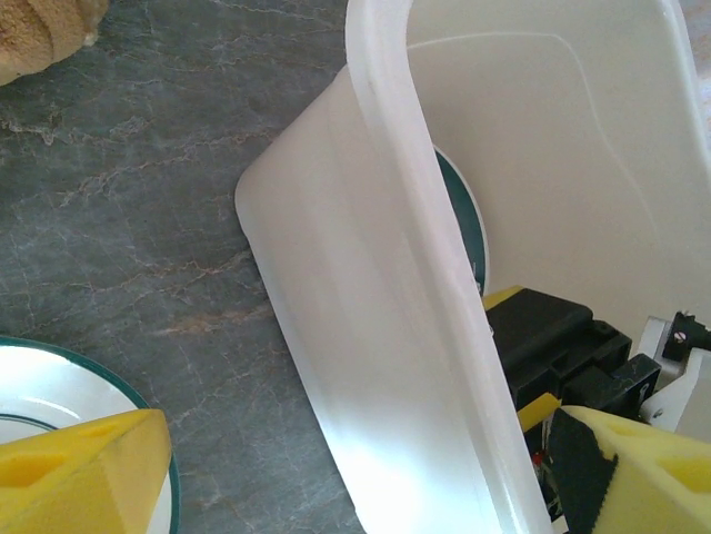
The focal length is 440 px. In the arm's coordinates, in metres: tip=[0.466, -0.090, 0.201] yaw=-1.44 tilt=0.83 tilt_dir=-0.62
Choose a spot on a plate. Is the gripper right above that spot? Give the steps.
Plate: pixel (52, 388)
Where the gripper would land: (161, 364)
Error right in the image ≈ -0.050 m
Error up in the image ≈ -0.007 m
Image right, in the arm's axes = (cos(yaw), sin(yaw)) = (cos(-1.44), sin(-1.44)) = (0.130, -0.991)
Image up, in the arm's axes = (-sin(yaw), cos(yaw)) = (0.991, 0.130)
Move = error right × image right + error up × image up = -0.050 × (0.130, -0.991) + (-0.007) × (0.991, 0.130) = (-0.013, 0.049) m
Goal = tip + move = (0.466, -0.090) + (-0.013, 0.049) = (0.453, -0.041) m
Length of the move = √((-0.013)² + 0.049²) = 0.051 m
Lined up (within 0.02 m)? 0.051 ≥ 0.02, so no
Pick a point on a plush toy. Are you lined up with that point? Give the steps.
Plush toy: pixel (42, 32)
Where the gripper would land: (161, 364)
Error right in the image ≈ -0.063 m
Error up in the image ≈ 0.135 m
Image right, in the arm's axes = (cos(yaw), sin(yaw)) = (cos(-1.44), sin(-1.44)) = (0.130, -0.991)
Image up, in the arm's axes = (-sin(yaw), cos(yaw)) = (0.991, 0.130)
Move = error right × image right + error up × image up = -0.063 × (0.130, -0.991) + 0.135 × (0.991, 0.130) = (0.126, 0.080) m
Goal = tip + move = (0.466, -0.090) + (0.126, 0.080) = (0.592, -0.010) m
Length of the move = √(0.126² + 0.080²) = 0.149 m
Lined up (within 0.02 m)? 0.149 ≥ 0.02, so no
